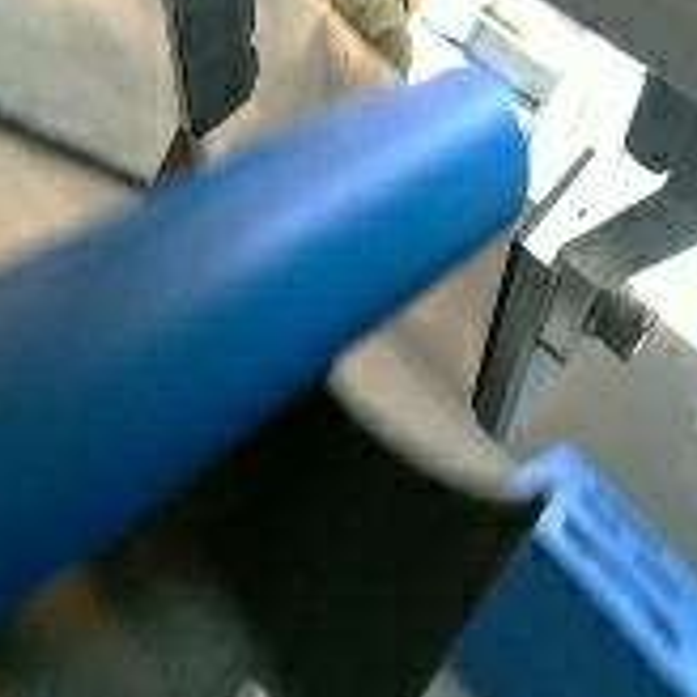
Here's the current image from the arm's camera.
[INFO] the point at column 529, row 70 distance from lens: 216.3 centimetres
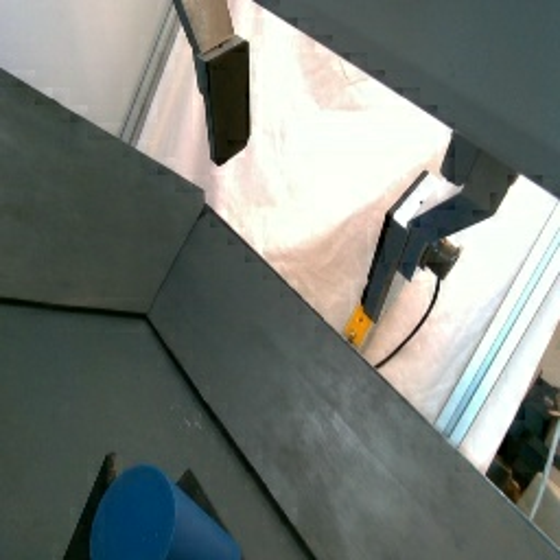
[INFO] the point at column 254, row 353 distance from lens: 50.7 centimetres
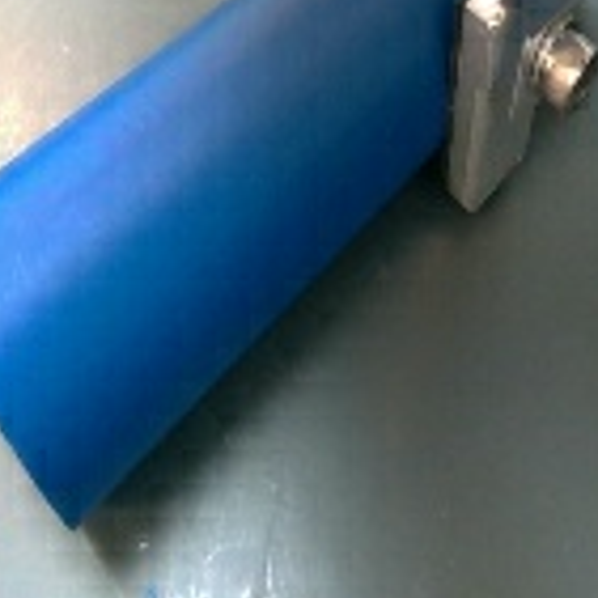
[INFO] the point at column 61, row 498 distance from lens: 9.7 centimetres
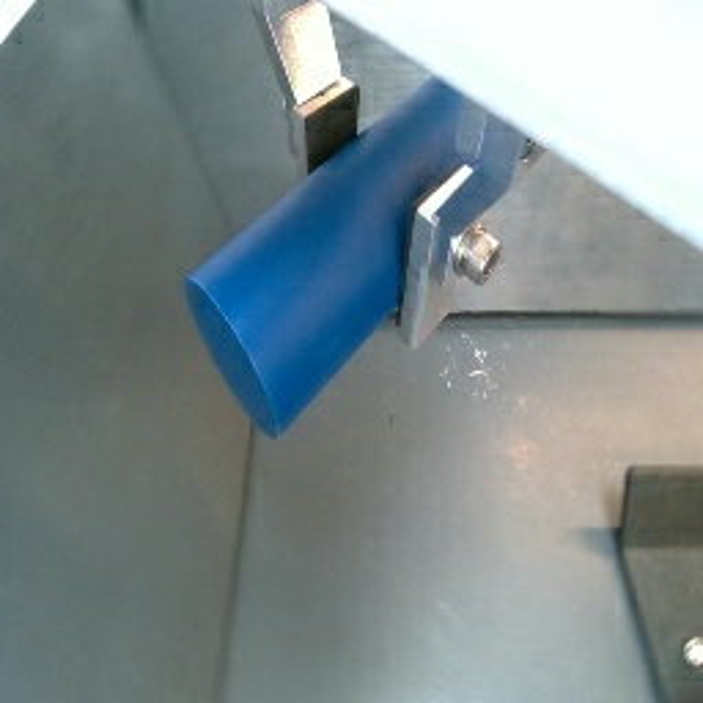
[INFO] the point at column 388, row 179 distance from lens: 13.5 centimetres
